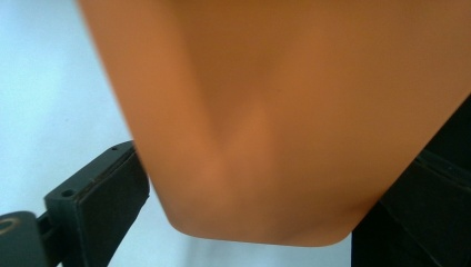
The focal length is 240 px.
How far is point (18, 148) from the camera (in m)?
0.163
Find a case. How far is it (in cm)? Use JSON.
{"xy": [278, 111], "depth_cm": 5.2}
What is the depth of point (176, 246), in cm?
14.4
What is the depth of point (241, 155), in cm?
6.3
